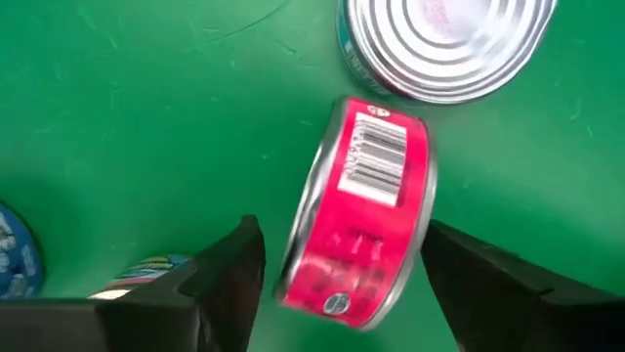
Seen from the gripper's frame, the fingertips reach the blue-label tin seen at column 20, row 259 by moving 16 cm to the left, 4 cm down and 4 cm forward.
